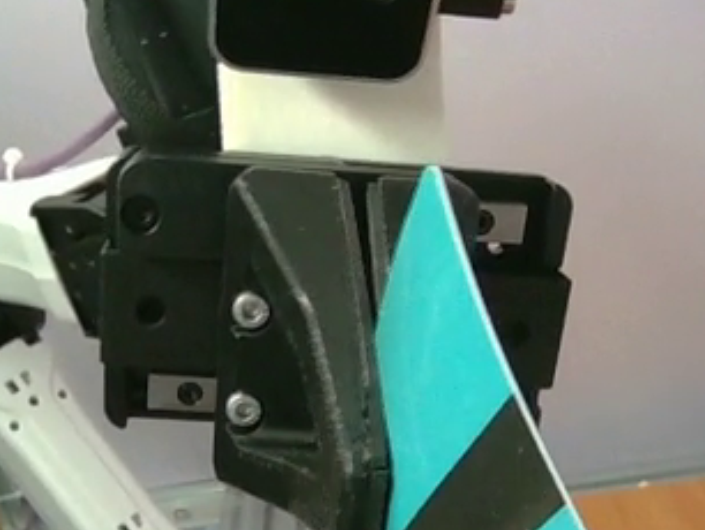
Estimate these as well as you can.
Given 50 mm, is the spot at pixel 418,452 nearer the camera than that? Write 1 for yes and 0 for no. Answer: 0
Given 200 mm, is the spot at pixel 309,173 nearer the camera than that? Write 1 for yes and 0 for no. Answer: 1
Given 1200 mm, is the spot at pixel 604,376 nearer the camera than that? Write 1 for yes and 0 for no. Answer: 1
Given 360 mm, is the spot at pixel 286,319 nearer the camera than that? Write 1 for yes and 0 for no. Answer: 1
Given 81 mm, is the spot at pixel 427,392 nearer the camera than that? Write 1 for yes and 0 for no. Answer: 0
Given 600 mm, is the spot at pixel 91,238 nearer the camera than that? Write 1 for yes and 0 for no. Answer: 1
